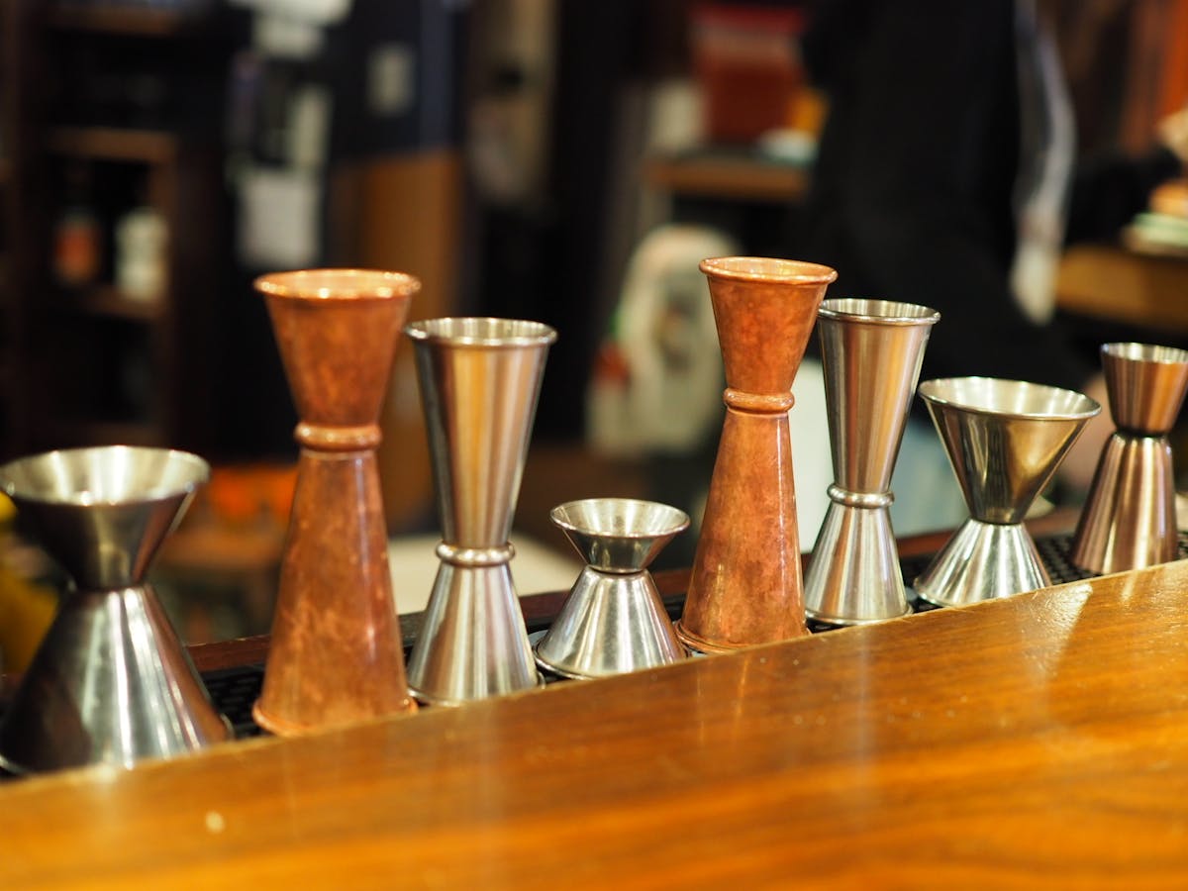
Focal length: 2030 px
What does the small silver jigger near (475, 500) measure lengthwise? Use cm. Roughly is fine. At full length, the small silver jigger near (475, 500) measures close to 10cm.
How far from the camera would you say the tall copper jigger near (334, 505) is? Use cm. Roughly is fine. The z-distance from the camera to the tall copper jigger near (334, 505) is 53cm.
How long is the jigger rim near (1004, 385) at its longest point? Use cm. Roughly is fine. The span of the jigger rim near (1004, 385) along its longest direction is 6cm.
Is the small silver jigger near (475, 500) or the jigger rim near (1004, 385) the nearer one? Out of the small silver jigger near (475, 500) and the jigger rim near (1004, 385), closest to the camera is the small silver jigger.
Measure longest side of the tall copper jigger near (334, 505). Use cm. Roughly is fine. In the real world, the longest dimension of the tall copper jigger near (334, 505) is about 12cm.
